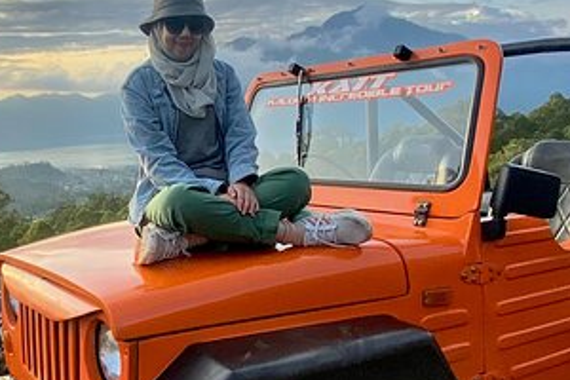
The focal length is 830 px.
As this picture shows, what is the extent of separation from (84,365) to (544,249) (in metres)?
1.99

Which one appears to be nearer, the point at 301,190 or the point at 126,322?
the point at 126,322

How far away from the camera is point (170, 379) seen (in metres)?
2.36

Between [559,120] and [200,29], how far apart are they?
6855 mm

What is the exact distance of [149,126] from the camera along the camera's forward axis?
3.41 m

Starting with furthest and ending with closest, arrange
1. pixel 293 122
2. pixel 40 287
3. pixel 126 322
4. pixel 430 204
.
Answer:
1. pixel 293 122
2. pixel 430 204
3. pixel 40 287
4. pixel 126 322

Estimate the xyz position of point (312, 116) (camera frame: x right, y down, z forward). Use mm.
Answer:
(129, -363, 4186)

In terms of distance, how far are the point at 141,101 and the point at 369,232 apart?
3.63 feet

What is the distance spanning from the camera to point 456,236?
3250 mm

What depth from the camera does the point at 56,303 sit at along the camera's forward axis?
2.66m

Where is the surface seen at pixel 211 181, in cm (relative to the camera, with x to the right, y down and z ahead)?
(-30, -3, 336)

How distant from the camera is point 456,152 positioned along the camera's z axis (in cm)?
352

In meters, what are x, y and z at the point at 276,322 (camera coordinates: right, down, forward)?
(-0.03, 0.41, 2.62)

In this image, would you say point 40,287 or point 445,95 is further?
point 445,95

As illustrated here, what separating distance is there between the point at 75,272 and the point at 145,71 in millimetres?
1066

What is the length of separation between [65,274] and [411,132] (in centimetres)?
173

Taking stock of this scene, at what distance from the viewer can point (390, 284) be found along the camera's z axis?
2.91 metres

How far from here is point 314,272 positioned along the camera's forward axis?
274 cm

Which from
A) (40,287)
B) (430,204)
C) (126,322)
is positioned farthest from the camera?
(430,204)

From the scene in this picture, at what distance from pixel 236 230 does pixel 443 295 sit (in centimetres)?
77

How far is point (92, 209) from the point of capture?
590 inches

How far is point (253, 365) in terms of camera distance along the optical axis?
2.37 metres
